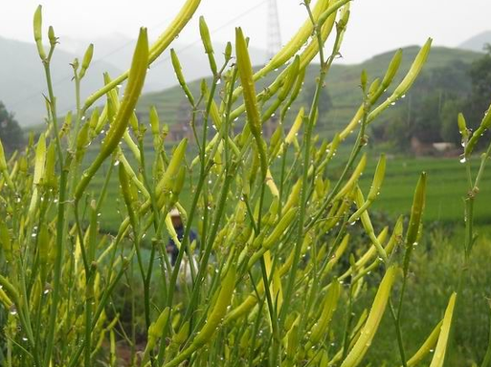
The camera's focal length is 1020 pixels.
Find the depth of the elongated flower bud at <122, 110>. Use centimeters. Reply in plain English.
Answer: Close to 69.8 cm.
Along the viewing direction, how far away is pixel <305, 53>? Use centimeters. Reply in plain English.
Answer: The depth is 75.0 cm.
